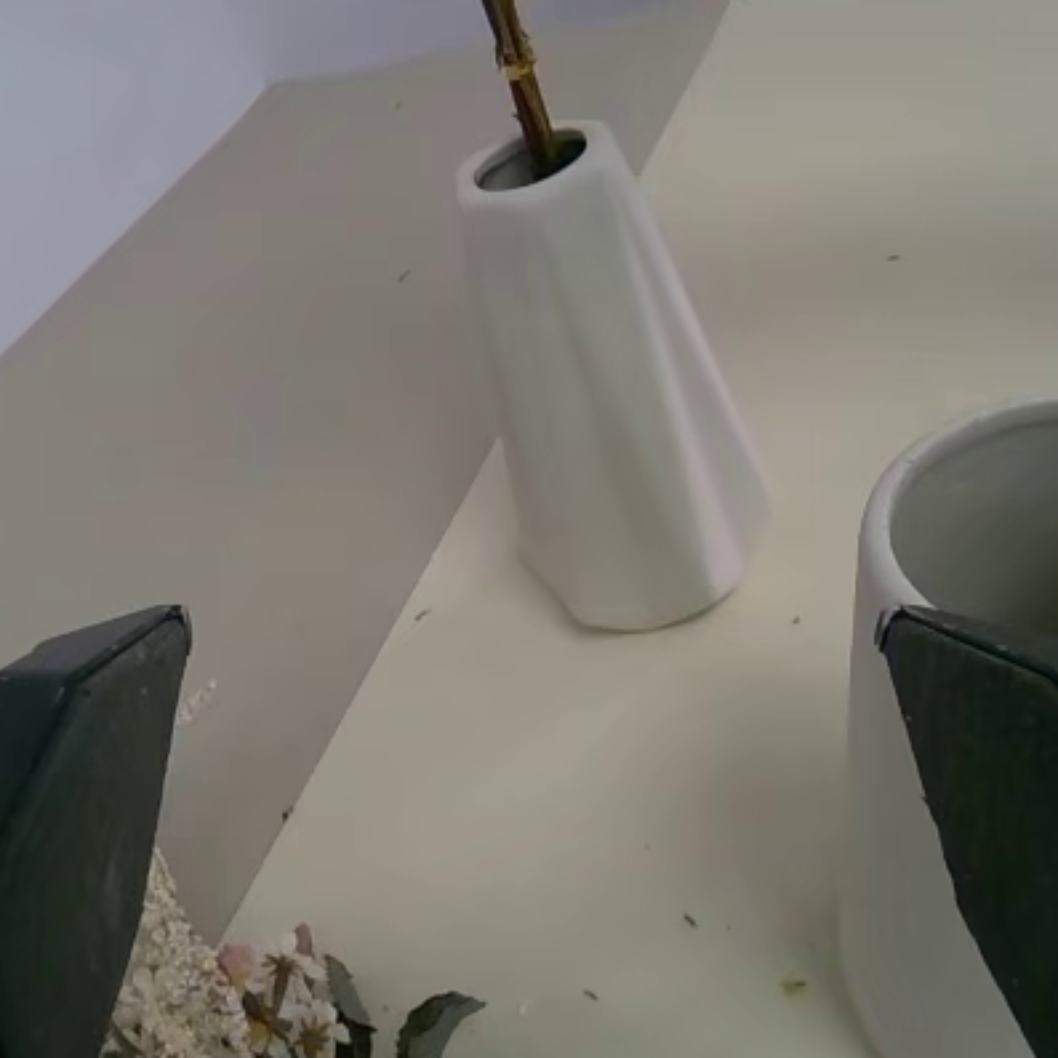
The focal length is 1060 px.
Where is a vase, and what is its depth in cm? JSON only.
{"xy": [640, 505], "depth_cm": 30.2}
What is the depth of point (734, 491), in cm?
32.3
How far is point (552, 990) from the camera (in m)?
0.263
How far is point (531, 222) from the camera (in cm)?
25.6
